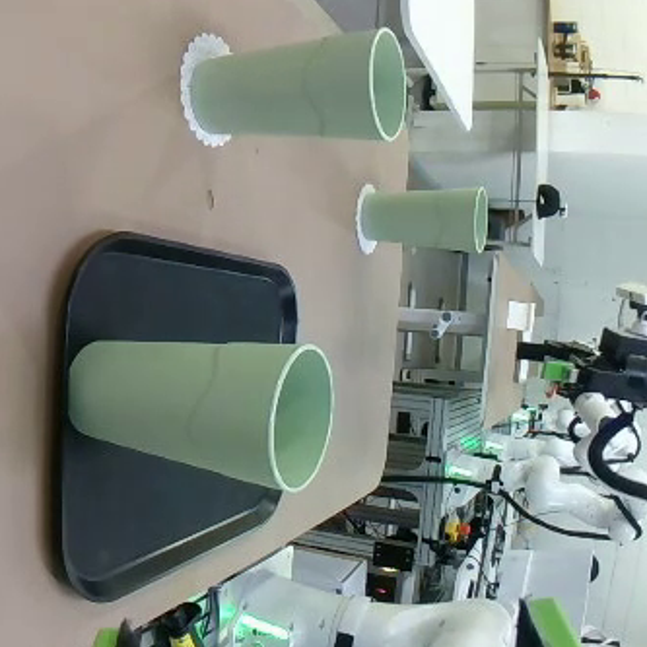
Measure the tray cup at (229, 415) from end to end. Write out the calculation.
True size ≈ 17.0 cm
Endpoints: (68, 409), (330, 420)
Apparent size = sqrt((330 - 68)^2 + (420 - 409)^2) = 262 px
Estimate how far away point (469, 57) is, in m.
1.522
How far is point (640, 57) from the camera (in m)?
3.792
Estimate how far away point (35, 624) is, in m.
0.424
